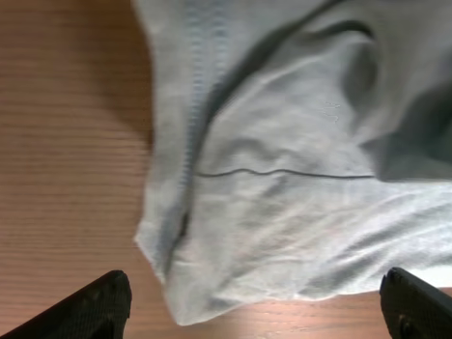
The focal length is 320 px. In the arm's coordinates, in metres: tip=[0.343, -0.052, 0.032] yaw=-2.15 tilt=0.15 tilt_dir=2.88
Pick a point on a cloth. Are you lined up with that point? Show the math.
Cloth: at (355, 159)
Going straight down, the gripper lands at: (249, 196)
Gap right in the image ≈ 0.041 m
Gap up in the image ≈ 0.018 m
Image right, in the arm's axes = (cos(yaw), sin(yaw)) = (cos(-2.15), sin(-2.15)) = (-0.547, -0.837)
Image up, in the arm's axes = (-sin(yaw), cos(yaw)) = (0.837, -0.547)
Move = gap right · image right + gap up · image up = 0.041 · (-0.547, -0.837) + 0.018 · (0.837, -0.547) = (-0.007, -0.044) m
New position = tip + move = (0.343, -0.052) + (-0.007, -0.044) = (0.336, -0.096) m
Distance to move = √((-0.007)² + (-0.044)²) = 0.045 m
Lined up (within 0.02 m)? 0.045 ≥ 0.02, so no
